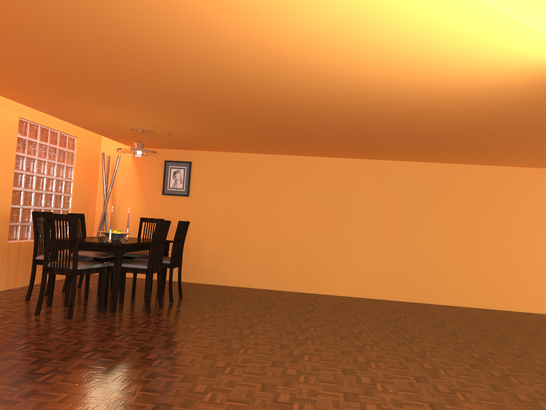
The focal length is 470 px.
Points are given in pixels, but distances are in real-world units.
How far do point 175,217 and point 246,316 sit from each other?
7.86ft

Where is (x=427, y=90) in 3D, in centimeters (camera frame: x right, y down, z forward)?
(94, -70, 288)

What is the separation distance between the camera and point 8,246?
15.3ft

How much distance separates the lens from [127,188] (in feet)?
20.6

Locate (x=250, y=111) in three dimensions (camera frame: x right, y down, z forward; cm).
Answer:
(-18, -74, 375)

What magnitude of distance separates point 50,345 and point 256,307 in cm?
216

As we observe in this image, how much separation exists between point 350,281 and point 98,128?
11.2 feet

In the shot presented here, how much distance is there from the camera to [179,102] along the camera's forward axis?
3632 millimetres

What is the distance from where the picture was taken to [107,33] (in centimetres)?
232

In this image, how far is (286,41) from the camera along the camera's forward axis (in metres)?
2.26

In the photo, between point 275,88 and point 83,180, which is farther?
point 83,180

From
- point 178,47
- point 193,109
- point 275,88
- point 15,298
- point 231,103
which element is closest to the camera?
point 178,47

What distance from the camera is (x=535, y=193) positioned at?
18.5 ft

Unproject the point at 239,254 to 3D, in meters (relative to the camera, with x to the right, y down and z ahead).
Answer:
(-0.43, 0.63, 6.05)

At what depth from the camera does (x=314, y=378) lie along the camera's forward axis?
103 inches

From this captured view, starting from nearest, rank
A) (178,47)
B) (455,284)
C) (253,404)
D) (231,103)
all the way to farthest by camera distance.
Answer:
(253,404) < (178,47) < (231,103) < (455,284)

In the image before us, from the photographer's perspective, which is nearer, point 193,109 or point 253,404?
point 253,404

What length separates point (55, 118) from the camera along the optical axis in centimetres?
528

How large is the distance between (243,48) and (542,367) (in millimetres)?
2842

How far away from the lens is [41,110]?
431 cm

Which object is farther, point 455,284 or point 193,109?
point 455,284

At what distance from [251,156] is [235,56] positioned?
3573 mm

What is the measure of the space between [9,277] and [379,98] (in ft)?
13.0
